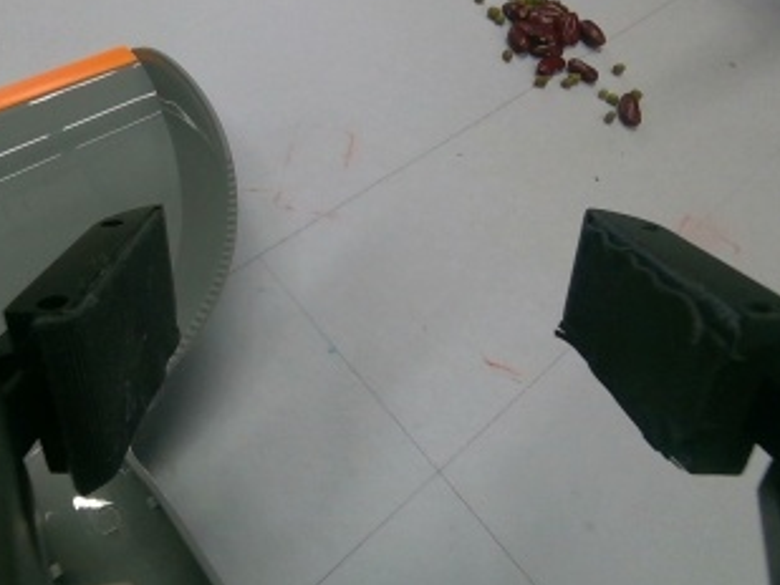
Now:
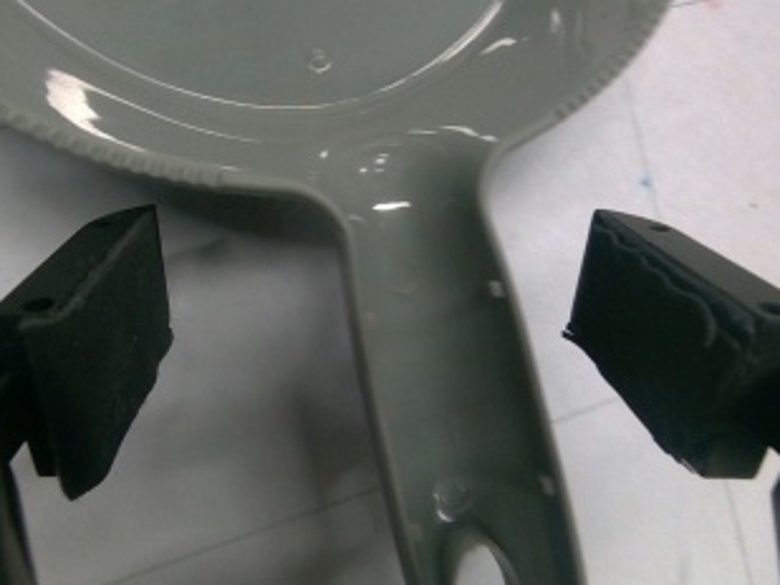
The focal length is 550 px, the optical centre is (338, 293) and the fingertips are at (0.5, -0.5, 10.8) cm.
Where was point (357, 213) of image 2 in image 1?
[59, 510]
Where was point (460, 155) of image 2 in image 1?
[162, 404]
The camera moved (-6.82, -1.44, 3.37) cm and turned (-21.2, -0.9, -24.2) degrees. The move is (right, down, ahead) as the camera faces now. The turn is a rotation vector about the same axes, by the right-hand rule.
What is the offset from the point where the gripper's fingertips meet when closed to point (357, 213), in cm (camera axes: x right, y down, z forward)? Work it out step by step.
Match in image 1: (59, 510)
Lens distortion: small
Without the rotation = (59, 510) rotated by (21.2, 0.9, 24.2) degrees = (59, 178)
Disparity in x = 59 - 357 = -298 px
Pixels from centre = 59 - 338 = -279 px
Depth = (focal length * move right - pixels from centre * move ahead) / disparity = (550 * (-6.82) - (-279) * 3.37) / (-298) = (-3751 - (-940.23)) / (-298) = -2810.77 / (-298) = 9.4 cm
Right of the camera = (x - centre x) * depth / focal length = (357 - 338) * 9.4 / 550 = 0.3 cm
Down from the camera = (y - centre y) * depth / focal length = (213 - 293) * 9.4 / 550 = -1.4 cm
From the fingertips = (right, down, depth) - fingertips = (0.3, -1.4, 9.4) - (0.5, -0.5, 10.8) = (-0.2, -0.9, -1.4) cm
Would the fingertips close on that exact spot? maybe
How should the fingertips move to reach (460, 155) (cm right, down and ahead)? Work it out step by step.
Match in image 1: (162, 404)
Lens distortion: small
Without the rotation = (162, 404) rotated by (21.2, 0.9, 24.2) degrees = (181, 122)
Disparity in x = 181 - 460 = -279 px
Pixels from centre = 181 - 338 = -157 px
Depth = (focal length * move right - pixels from centre * move ahead) / disparity = (550 * (-6.82) - (-157) * 3.37) / (-279) = (-3751 - (-529.09)) / (-279) = -3221.91 / (-279) = 11.5 cm
Right of the camera = (x - centre x) * depth / focal length = (460 - 338) * 11.5 / 550 = 2.6 cm
Down from the camera = (y - centre y) * depth / focal length = (155 - 293) * 11.5 / 550 = -2.9 cm
From the fingertips = (right, down, depth) - fingertips = (2.6, -2.9, 11.5) - (0.5, -0.5, 10.8) = (2.1, -2.4, 0.7) cm
Would the fingertips close on that exact spot? no
